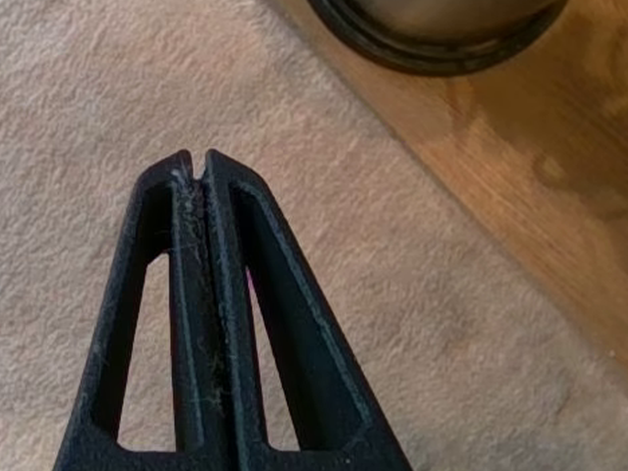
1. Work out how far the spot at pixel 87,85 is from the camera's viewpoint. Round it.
From the viewpoint of this photo, the spot at pixel 87,85 is 66cm away.
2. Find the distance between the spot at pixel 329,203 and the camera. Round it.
The spot at pixel 329,203 appears at a camera distance of 70cm.
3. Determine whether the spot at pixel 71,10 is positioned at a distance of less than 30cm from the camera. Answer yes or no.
No
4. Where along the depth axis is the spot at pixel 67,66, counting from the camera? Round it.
The depth of the spot at pixel 67,66 is 66cm.
